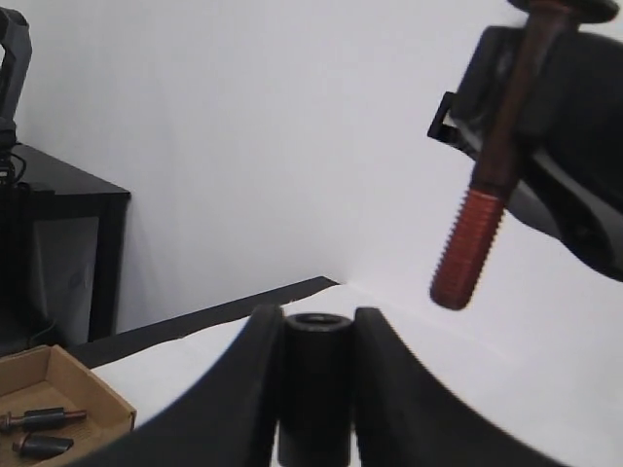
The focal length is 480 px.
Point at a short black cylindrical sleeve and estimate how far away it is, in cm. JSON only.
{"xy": [313, 390], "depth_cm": 10.2}
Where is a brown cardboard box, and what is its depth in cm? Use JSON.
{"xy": [68, 374], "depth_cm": 50.8}
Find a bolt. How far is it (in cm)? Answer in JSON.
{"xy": [482, 186], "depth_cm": 10.5}
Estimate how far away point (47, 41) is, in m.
1.72
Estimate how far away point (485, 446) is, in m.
0.06
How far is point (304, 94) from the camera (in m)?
0.98
